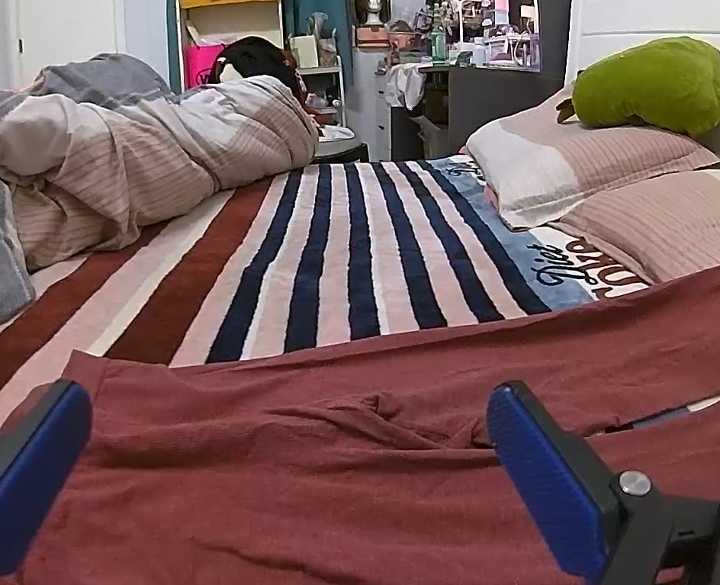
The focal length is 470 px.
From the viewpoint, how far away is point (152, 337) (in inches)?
17.87

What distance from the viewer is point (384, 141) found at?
2.827 metres

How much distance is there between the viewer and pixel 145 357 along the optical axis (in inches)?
16.52

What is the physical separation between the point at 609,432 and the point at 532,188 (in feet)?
1.774

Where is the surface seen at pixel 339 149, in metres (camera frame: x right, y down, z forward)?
(-0.073, -0.564, 1.801)

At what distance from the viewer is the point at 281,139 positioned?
1048mm

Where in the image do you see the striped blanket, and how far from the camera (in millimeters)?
[340, 252], 685 millimeters

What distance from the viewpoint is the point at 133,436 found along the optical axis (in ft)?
0.934

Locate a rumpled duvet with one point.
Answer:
(111, 160)

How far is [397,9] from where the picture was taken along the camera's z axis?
2558 mm

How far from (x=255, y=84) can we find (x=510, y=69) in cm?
83.1

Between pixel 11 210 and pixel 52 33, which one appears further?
pixel 52 33

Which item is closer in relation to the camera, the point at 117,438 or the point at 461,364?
the point at 117,438

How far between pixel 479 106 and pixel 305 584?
142.2cm

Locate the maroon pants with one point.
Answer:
(310, 504)

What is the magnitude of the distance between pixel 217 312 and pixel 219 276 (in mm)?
101

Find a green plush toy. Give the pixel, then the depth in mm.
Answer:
(649, 84), 686 mm

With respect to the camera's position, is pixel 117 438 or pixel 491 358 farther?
pixel 491 358

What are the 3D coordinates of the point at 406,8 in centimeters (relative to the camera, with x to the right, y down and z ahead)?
(34.9, -176.9, 255.6)

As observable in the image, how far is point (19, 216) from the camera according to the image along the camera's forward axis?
545mm

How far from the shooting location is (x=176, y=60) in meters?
2.436
